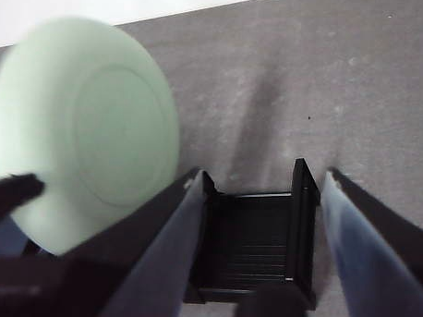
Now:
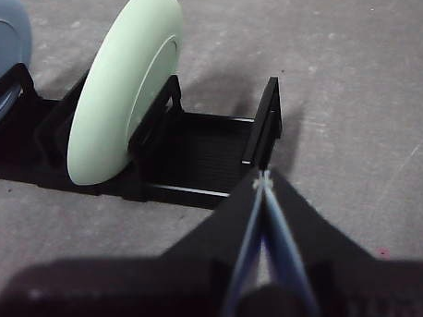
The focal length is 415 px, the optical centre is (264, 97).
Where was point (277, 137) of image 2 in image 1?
[317, 205]
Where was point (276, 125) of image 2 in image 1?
[313, 198]
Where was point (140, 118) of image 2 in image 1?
hidden
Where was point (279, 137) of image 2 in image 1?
[319, 204]
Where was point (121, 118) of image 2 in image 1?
hidden
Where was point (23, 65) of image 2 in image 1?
hidden
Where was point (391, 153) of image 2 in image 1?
out of view
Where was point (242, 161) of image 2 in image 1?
[286, 277]
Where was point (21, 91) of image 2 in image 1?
hidden
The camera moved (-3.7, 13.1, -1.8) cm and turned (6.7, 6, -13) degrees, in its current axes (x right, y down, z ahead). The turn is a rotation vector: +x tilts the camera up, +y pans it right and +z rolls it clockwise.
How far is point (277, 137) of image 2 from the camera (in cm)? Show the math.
Match in image 1: (317, 205)
Lens distortion: small
Without the rotation = (317, 205) rotated by (-6.7, -6, 13) degrees = (243, 262)
Disparity in y = 262 - 137 = 125 px
Pixels from centre = 262 - 97 = 165 px
Depth = (focal length * move down - pixels from centre * move ahead) / disparity = (415 * 13.1 - 165 * (-1.8)) / 125 = (5436.5 - (-297)) / 125 = 5733.5 / 125 = 45.9 cm
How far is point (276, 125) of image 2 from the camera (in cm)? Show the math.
Match in image 1: (313, 198)
Lens distortion: small
Without the rotation = (313, 198) rotated by (-6.7, -6, 13) degrees = (240, 254)
Disparity in y = 254 - 125 = 129 px
Pixels from centre = 254 - 97 = 157 px
Depth = (focal length * move down - pixels from centre * move ahead) / disparity = (415 * 13.1 - 157 * (-1.8)) / 129 = (5436.5 - (-282.6)) / 129 = 5719.1 / 129 = 44.3 cm
